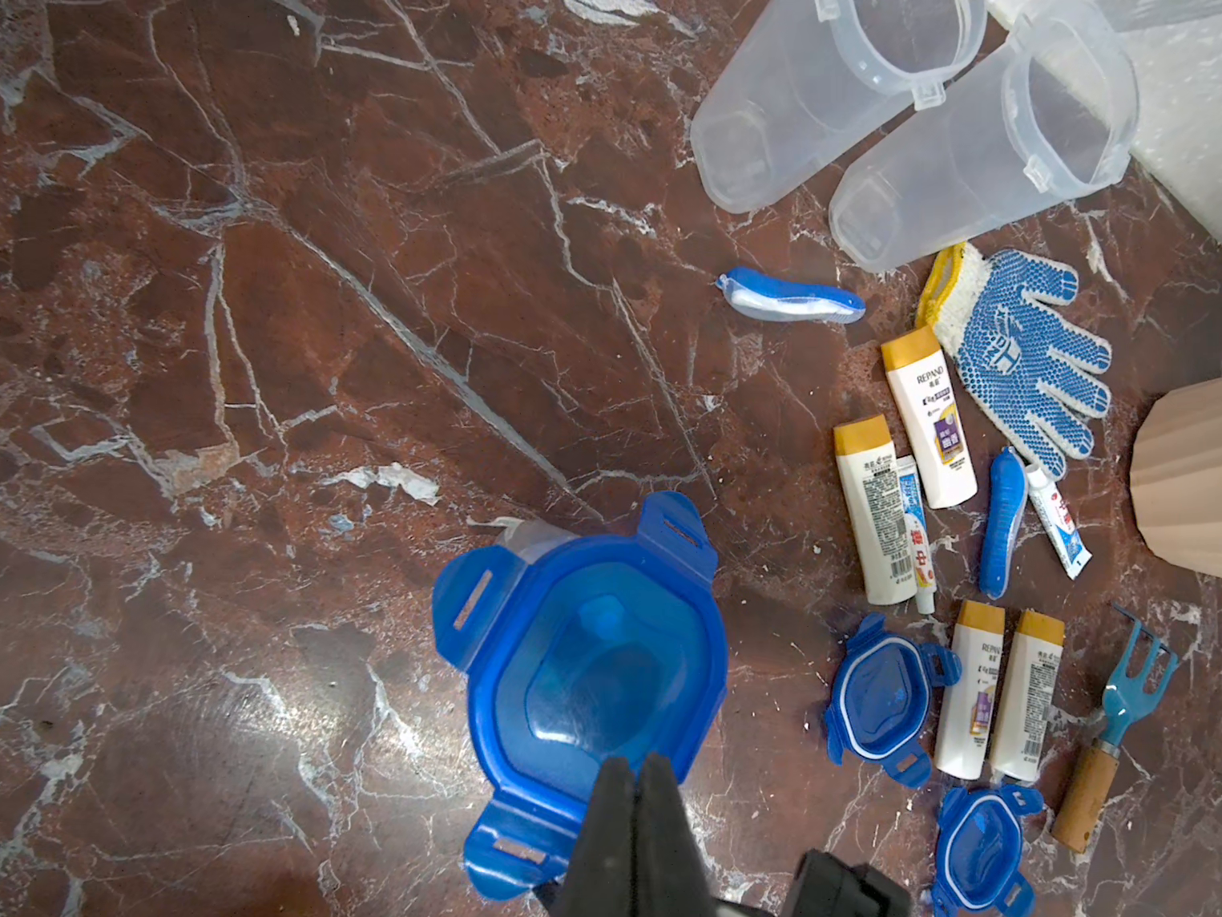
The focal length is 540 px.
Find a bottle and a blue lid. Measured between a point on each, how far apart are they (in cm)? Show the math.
Bottle: at (865, 449), depth ≈ 35.6 cm
Blue lid: at (587, 646), depth ≈ 16.6 cm
Difference across the image ≈ 18.0 cm
Depth difference = 35.6 − 16.6 = 19.0 cm
Straight-line distance = √(difference across the image² + depth difference²) = √(18.0² + 19.0²) = 26.2 cm
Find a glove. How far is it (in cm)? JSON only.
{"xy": [1026, 358], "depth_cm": 42.9}
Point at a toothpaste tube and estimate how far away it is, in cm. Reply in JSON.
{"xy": [1047, 502], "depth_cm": 43.1}
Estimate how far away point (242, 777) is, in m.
0.261
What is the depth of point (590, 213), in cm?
31.5
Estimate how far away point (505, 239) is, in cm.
29.9
